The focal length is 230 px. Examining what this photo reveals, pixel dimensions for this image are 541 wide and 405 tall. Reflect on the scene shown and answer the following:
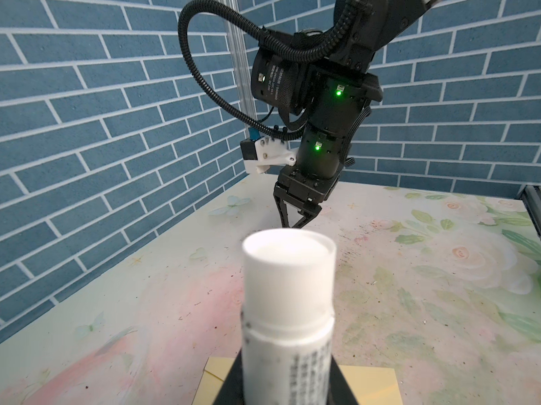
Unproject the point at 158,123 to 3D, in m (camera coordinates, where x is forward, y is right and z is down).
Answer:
(0.561, -0.260, -0.169)

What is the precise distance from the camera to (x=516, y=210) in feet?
1.384

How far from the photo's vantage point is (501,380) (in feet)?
0.681

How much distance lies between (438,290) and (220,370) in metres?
0.315

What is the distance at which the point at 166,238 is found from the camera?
54.6 centimetres

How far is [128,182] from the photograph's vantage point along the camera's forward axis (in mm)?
521

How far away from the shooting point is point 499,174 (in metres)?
0.493

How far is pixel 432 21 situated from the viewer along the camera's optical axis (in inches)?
18.21

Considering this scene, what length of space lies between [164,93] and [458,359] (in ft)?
2.265

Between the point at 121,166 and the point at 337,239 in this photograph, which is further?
the point at 121,166

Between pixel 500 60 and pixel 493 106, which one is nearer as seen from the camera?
pixel 500 60

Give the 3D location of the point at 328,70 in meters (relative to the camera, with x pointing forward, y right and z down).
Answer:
(0.247, 0.062, -0.128)

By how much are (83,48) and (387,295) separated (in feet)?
2.099

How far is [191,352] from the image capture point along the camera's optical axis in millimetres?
295

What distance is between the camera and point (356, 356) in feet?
0.828

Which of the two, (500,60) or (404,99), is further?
(404,99)

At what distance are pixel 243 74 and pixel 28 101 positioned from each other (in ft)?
1.644
